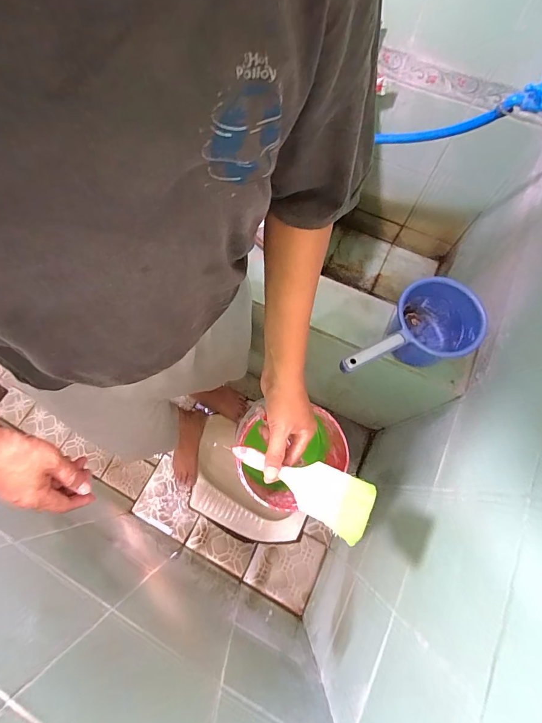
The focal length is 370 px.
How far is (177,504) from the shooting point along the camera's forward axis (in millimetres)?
1261

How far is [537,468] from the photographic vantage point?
0.449m

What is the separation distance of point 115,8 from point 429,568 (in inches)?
27.62

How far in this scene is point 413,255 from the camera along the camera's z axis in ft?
5.204

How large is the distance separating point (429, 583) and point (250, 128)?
2.067ft

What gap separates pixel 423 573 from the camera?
23.57 inches

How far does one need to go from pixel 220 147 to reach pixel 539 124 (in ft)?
3.590

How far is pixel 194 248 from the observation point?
0.911ft

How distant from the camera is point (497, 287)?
31.14 inches

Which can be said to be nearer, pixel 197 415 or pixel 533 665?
pixel 533 665

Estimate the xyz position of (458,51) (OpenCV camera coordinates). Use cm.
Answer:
(42.5, -70.8, 80.8)

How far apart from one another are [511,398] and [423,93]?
937mm

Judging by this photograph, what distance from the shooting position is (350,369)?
0.583 m

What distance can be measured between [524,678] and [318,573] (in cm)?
92.8

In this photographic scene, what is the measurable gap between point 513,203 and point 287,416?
894 mm

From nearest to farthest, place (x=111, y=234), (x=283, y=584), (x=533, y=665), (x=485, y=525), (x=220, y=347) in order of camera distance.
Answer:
(x=111, y=234) → (x=533, y=665) → (x=485, y=525) → (x=220, y=347) → (x=283, y=584)

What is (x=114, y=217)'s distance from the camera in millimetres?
216

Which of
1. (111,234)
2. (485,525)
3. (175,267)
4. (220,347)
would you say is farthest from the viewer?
(220,347)

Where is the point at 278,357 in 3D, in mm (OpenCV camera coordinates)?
(8, -7, 454)

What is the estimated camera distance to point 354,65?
247 mm

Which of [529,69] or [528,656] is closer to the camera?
[528,656]

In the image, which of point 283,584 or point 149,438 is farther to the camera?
point 283,584

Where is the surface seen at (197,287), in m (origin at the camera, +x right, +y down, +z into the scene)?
(-0.070, -0.071, 0.338)
